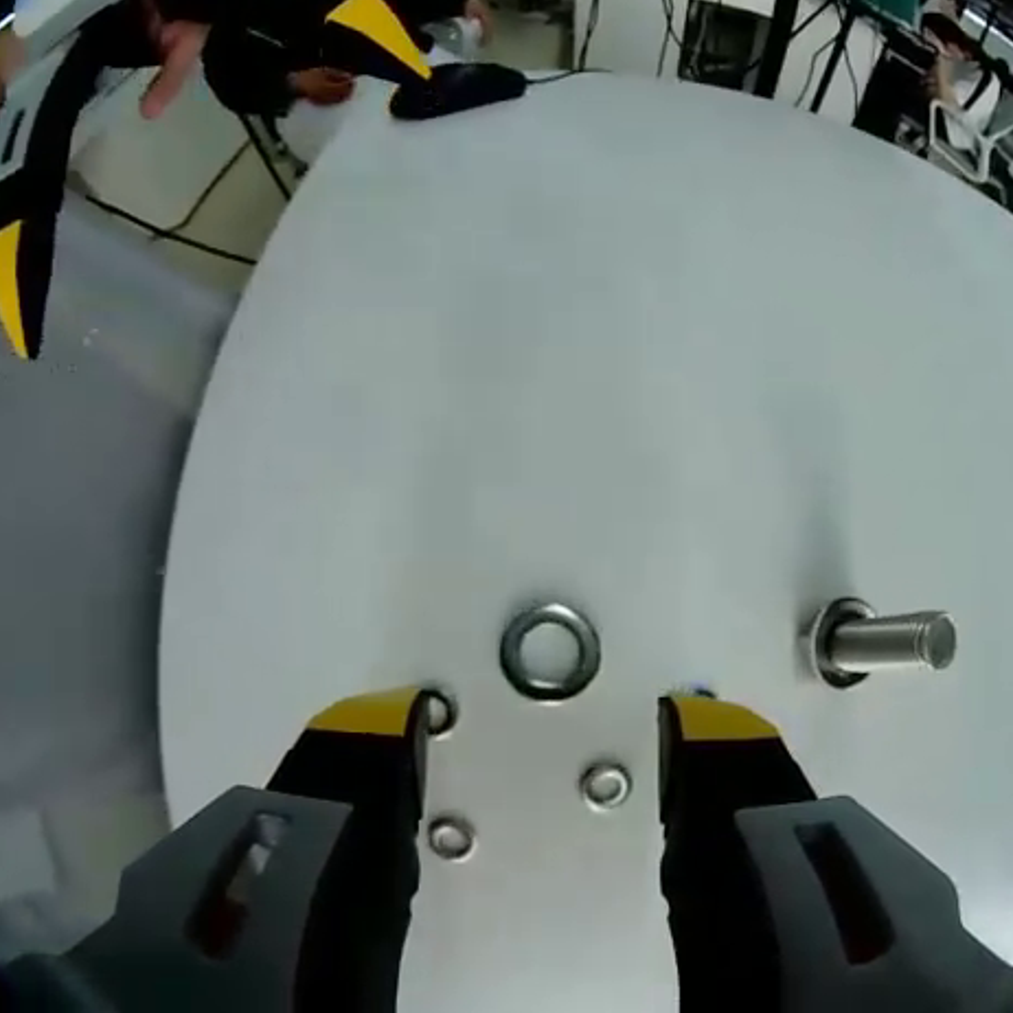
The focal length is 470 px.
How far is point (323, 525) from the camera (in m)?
0.176
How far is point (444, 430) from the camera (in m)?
0.185
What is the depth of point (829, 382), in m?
0.183
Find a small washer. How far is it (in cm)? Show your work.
Location: (542, 689)
Endpoints: (501, 652), (599, 652)
Size in the image = 599 - 501 = 98 px
Actual size ~ 3.5 cm
Depth = focal length * actual size / size in the image = 470 * 3.5 / 98 = 16.8 cm
